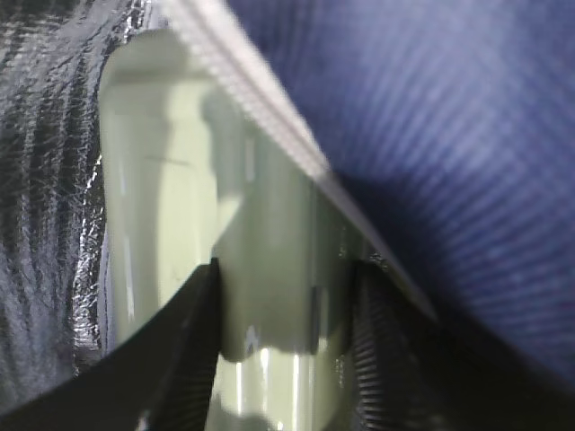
Prompt: What distance is the lunch box at (172, 180) from the camera at (m)?
Response: about 0.124 meters

Prompt: Estimate the extra distance from the camera to the surface at (324, 276) compared with the surface at (394, 369). In m, please.
Response: about 0.027 meters

Prompt: If I'm looking through this camera, how far away is the surface at (153, 358) (m)?
Response: about 0.075 meters

Prompt: Please tell me the depth of the surface at (236, 411) as seen from the camera. In m, please.
Response: about 0.116 meters

